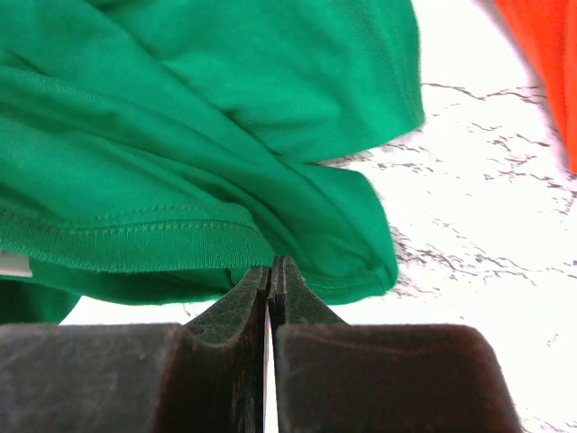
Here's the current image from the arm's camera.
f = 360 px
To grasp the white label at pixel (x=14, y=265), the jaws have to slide left.
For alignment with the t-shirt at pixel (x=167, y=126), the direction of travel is left.
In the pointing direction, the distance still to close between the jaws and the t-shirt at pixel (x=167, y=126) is 8 cm.
